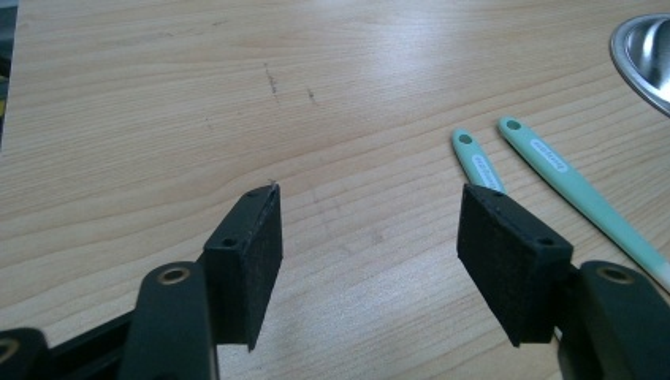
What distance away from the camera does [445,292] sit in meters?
0.15

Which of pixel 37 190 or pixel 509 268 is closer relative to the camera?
pixel 509 268

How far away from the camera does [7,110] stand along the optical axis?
19.8cm

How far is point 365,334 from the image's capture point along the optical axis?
0.14 meters

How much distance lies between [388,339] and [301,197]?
78 mm

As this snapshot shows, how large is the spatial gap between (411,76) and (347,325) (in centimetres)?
16.3

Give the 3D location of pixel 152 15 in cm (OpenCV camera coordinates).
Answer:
(-13.4, -12.9, 25.2)

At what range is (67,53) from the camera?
0.23m

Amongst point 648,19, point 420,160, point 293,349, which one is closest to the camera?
point 293,349

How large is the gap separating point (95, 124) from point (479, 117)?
22.6 centimetres

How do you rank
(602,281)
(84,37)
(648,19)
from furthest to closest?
(648,19)
(84,37)
(602,281)

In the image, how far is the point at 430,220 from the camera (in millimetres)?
171

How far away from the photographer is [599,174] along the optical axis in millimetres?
191

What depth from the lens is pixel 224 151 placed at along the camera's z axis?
189mm

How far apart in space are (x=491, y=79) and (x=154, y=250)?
22.6 centimetres

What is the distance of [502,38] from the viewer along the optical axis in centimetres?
25.6

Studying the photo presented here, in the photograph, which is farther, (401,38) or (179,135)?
(401,38)

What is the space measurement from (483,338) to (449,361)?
1.9cm

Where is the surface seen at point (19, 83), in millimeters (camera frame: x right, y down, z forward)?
(-193, -65, 210)

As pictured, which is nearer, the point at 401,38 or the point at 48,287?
the point at 48,287

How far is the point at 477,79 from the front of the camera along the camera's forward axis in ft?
0.75

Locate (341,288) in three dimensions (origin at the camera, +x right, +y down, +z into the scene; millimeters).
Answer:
(3, 43, 151)

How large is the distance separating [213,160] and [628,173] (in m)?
0.23
